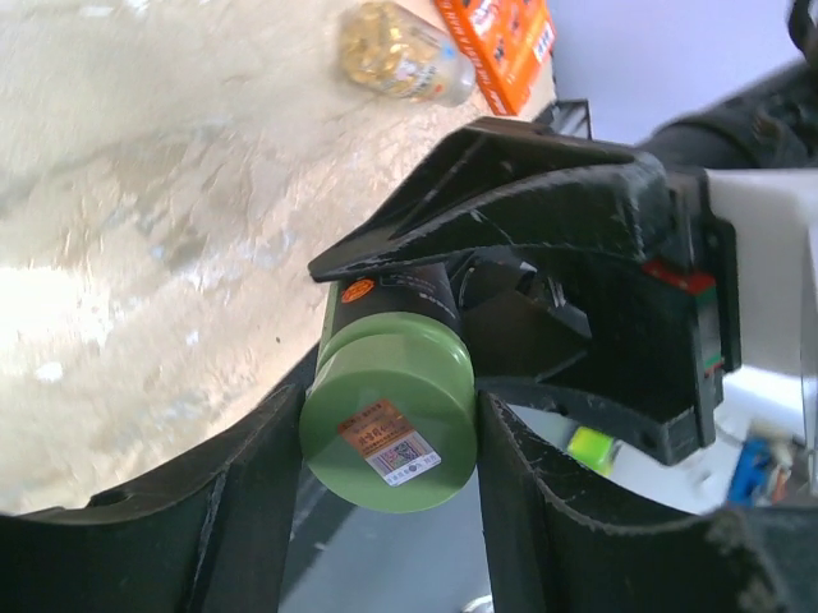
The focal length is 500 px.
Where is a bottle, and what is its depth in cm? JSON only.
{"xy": [387, 431], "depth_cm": 13.0}
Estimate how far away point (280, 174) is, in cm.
31.0
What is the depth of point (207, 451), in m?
0.090
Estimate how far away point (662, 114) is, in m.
0.555
